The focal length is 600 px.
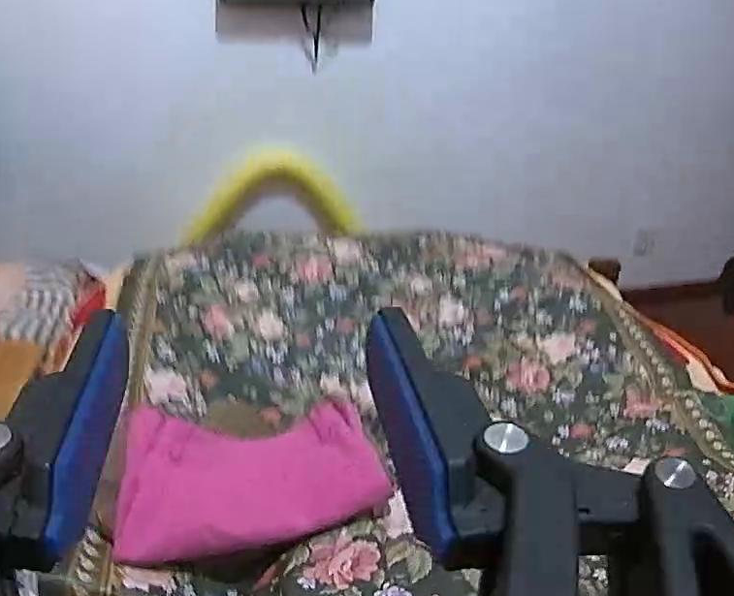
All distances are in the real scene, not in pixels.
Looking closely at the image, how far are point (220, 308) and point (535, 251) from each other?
21.90 inches

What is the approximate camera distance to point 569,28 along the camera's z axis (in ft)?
5.10

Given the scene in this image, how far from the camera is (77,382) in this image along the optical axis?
0.09m

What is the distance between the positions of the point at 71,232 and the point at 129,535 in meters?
1.35

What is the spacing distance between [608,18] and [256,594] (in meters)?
1.74

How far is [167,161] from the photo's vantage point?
60.47 inches

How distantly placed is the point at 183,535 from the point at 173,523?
15 millimetres

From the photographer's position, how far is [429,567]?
445mm

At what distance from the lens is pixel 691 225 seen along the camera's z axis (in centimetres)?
197.4

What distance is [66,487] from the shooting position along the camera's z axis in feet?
0.24

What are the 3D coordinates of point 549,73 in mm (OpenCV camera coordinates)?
(557, -624, 1607)

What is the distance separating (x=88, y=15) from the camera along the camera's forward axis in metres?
1.31

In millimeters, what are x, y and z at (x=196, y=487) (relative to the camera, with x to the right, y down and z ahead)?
(-147, 180, 516)

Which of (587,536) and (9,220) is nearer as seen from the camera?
(587,536)

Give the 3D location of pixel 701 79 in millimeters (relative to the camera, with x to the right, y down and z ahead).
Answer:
(1181, -654, 1713)

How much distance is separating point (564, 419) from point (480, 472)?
63.5 cm

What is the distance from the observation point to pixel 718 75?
1.72m

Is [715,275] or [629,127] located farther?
[715,275]

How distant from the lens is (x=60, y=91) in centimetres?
139.0

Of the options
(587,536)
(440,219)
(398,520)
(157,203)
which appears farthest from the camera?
(440,219)

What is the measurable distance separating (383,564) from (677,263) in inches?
78.26

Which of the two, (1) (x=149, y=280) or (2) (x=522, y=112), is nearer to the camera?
(1) (x=149, y=280)

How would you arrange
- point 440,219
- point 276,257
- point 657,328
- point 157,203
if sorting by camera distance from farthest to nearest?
point 440,219, point 157,203, point 276,257, point 657,328
